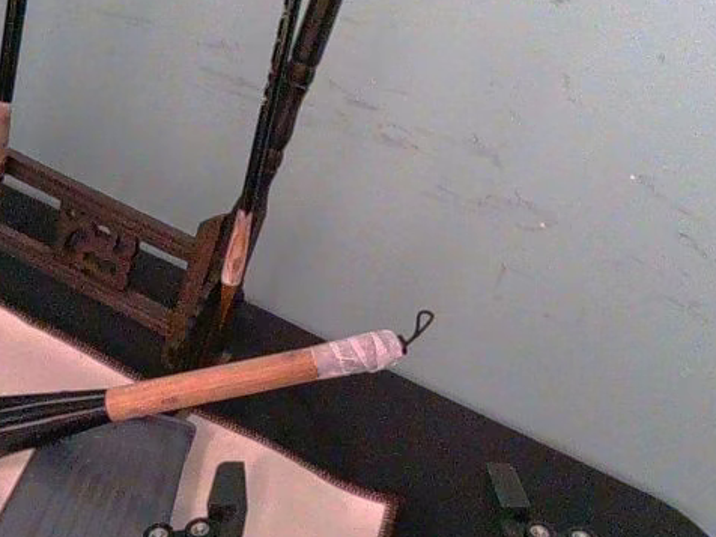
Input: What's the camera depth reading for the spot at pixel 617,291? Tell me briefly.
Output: Roughly 419 millimetres.
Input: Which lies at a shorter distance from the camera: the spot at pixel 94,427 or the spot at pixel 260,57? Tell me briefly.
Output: The spot at pixel 94,427 is closer to the camera.
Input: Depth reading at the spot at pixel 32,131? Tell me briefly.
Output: I'd estimate 494 millimetres.
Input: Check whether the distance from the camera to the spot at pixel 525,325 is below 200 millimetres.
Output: No.
